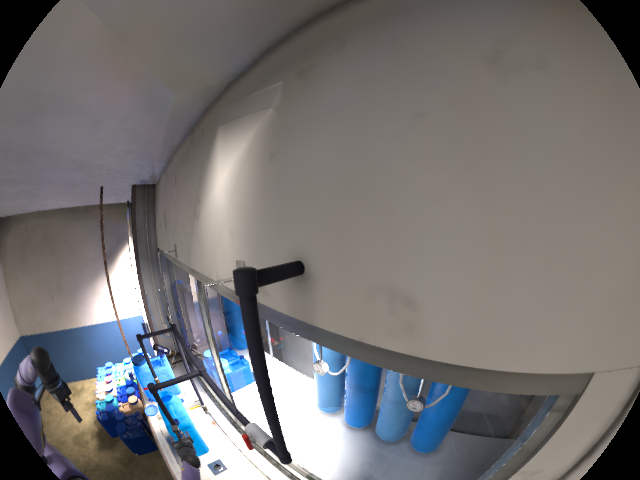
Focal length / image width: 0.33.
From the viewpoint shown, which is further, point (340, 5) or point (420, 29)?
point (340, 5)

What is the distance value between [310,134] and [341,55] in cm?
14.9

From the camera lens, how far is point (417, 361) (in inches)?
9.14

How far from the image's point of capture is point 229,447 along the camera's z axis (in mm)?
809

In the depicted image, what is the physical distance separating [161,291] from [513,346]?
2.312 m

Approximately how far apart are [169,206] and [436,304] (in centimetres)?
134.7

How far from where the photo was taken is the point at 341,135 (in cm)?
27.2

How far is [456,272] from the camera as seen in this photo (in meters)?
0.196

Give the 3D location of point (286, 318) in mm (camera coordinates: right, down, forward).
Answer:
(-66, 154, 395)

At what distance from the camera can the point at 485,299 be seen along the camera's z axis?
175mm

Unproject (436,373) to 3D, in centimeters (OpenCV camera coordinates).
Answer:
(15.4, 17.6, 21.4)

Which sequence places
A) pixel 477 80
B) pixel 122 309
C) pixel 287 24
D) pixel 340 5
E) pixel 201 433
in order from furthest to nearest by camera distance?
pixel 122 309 → pixel 201 433 → pixel 287 24 → pixel 340 5 → pixel 477 80

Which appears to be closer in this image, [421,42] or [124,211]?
[421,42]

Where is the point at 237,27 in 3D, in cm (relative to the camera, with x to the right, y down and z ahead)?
(-17.2, -44.4, 26.1)

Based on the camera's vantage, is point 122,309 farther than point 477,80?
Yes

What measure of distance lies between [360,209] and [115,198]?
300.1cm

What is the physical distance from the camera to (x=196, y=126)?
673 millimetres

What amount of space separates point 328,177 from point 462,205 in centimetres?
18.2

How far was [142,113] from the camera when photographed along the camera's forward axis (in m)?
0.474

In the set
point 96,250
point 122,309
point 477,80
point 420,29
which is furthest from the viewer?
point 122,309

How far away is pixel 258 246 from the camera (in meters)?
0.422

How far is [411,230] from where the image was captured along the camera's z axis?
0.227 m

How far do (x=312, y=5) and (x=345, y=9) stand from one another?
0.215ft
